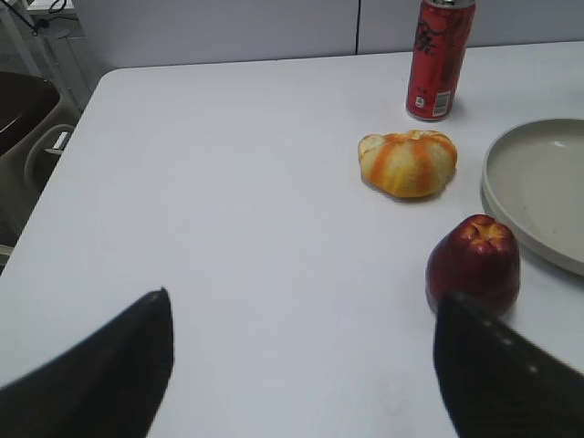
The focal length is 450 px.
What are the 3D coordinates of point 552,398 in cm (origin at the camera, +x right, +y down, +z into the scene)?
(4.1, 3.1, 7.1)

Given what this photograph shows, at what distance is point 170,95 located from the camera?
65.7 cm

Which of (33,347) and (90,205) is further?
(90,205)

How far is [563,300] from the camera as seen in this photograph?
1.264 ft

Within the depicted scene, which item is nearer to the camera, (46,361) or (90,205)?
(46,361)

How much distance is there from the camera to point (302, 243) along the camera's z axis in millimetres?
451

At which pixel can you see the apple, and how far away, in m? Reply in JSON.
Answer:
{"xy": [475, 260], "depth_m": 0.342}

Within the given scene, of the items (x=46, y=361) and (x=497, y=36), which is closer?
(x=46, y=361)

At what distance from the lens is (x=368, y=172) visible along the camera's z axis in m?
0.483

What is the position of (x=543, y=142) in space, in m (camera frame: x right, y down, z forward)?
(0.286, -0.070, 0.515)

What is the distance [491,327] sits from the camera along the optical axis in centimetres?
9.6

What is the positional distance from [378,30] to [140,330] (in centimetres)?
66.7

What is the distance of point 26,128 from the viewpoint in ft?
2.428

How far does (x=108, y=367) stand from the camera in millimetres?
85

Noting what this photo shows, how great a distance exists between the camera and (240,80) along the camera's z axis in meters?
0.668

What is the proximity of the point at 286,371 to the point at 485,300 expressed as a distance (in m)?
0.166

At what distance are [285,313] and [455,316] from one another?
1.008 ft

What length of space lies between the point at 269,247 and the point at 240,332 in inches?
3.67
